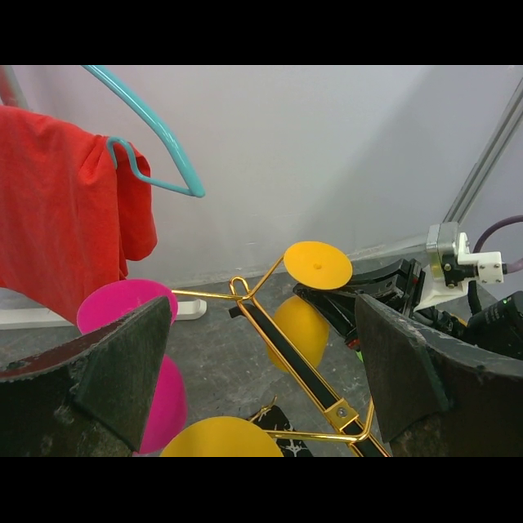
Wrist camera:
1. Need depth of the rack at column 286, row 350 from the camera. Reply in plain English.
Looking through the camera, the rack at column 286, row 350 is about 25.9cm away.
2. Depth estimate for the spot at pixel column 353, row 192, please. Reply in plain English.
The spot at pixel column 353, row 192 sits 67.8cm from the camera.
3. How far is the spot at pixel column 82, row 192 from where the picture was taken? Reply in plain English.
Seen from the camera, the spot at pixel column 82, row 192 lies at a depth of 24.7cm.
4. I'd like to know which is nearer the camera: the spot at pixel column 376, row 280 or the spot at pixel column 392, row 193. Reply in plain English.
When the spot at pixel column 376, row 280 and the spot at pixel column 392, row 193 are compared by distance to the camera, the closer is the spot at pixel column 376, row 280.
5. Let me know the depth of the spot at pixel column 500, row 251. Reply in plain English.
Relative to the camera, the spot at pixel column 500, row 251 sits at a depth of 78.6cm.
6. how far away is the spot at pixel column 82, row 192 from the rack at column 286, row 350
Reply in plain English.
The distance of the rack at column 286, row 350 from the spot at pixel column 82, row 192 is about 20.5cm.
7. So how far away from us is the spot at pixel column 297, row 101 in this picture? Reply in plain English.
The picture puts the spot at pixel column 297, row 101 at a depth of 51.3cm.
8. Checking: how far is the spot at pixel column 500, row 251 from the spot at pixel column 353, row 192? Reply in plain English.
The distance from the spot at pixel column 500, row 251 to the spot at pixel column 353, row 192 is 43.3cm.
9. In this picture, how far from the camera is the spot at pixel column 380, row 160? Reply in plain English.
Looking through the camera, the spot at pixel column 380, row 160 is about 65.2cm away.
